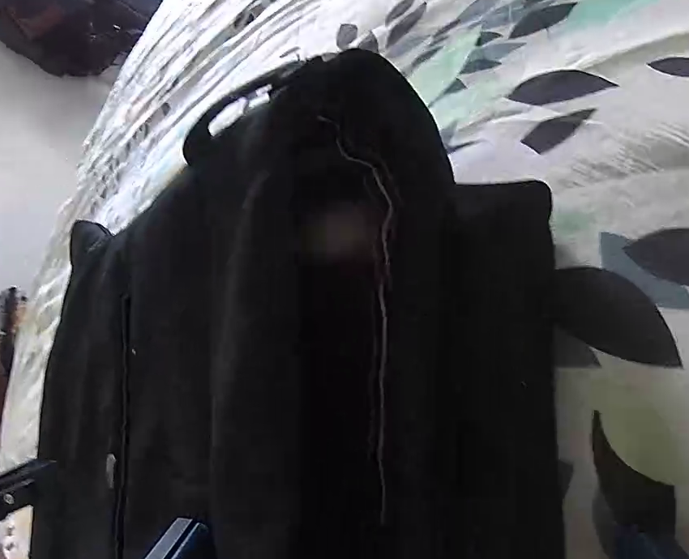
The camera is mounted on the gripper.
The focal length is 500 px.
Work out how far the surface at (100, 83) is from the camera's viewpoint. In centimetres, please. Answer in JSON.
=> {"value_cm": 242.7}
distance from camera to the surface at (88, 31)? In centimetres, please. Answer in JSON.
=> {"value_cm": 207.3}
how far away is the surface at (427, 25) from the camera in this shot
In centimetres, please. Answer in JSON.
=> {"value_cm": 23.8}
What depth does the camera see the surface at (371, 65) at? In centimetres, please. Answer in JSON.
=> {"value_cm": 12.9}
Tell me the distance between the camera and the surface at (421, 72). In centimetres, please. Answer in JSON.
=> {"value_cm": 22.0}
Please verify whether the lens is less than 90cm from the surface at (121, 14). Answer in JSON.
=> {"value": false}
Calculate the distance from the surface at (421, 72) to the surface at (371, 65). In centimetres, please. Answer in JSON.
=> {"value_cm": 10.2}
Measure the surface at (100, 83) to the surface at (432, 181), straight line. In centimetres, please. Answer in JSON.
=> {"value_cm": 292.5}
